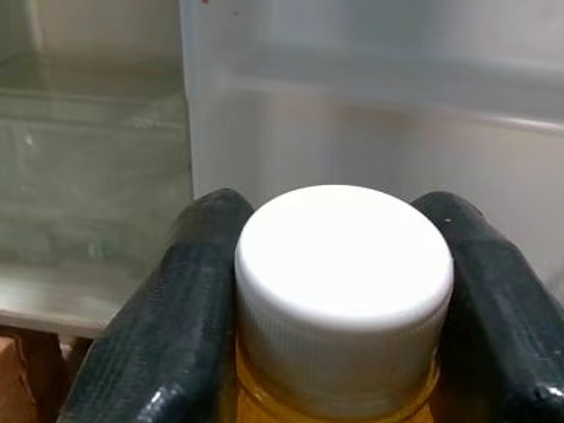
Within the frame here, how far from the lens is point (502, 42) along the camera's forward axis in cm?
33.8

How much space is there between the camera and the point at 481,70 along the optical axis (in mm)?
345

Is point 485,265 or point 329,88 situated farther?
point 329,88

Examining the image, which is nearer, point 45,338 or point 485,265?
point 485,265

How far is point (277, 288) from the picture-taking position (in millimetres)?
67

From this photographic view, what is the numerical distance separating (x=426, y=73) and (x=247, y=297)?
11.99 inches

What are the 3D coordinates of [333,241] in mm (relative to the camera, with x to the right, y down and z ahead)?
(7, 4, 74)

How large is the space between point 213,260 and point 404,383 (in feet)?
0.093

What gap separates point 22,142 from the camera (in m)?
0.675

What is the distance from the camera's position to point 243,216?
84mm

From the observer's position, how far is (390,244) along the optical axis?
0.073 m

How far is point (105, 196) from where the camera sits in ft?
2.287

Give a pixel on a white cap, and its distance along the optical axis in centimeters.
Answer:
[344,276], 6.9 centimeters

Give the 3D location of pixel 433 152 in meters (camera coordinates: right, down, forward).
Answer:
(0.102, -0.040, 0.377)

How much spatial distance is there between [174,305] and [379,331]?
0.023 m

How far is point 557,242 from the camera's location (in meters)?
0.396

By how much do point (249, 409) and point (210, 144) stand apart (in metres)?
0.316
